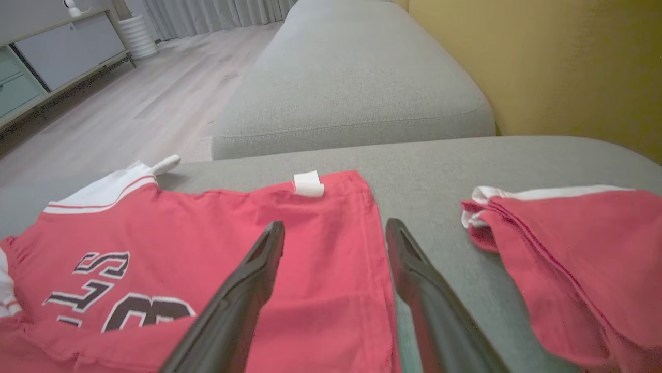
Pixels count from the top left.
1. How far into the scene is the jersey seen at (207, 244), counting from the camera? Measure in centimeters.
It's 21.4 cm away.
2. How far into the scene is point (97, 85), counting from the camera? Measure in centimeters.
It's 213.8 cm away.
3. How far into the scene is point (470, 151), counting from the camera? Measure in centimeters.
It's 29.9 cm away.
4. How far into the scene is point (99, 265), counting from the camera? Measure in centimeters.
It's 20.7 cm away.
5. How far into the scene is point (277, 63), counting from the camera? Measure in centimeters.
It's 62.8 cm away.
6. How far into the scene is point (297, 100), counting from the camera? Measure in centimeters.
It's 48.2 cm away.
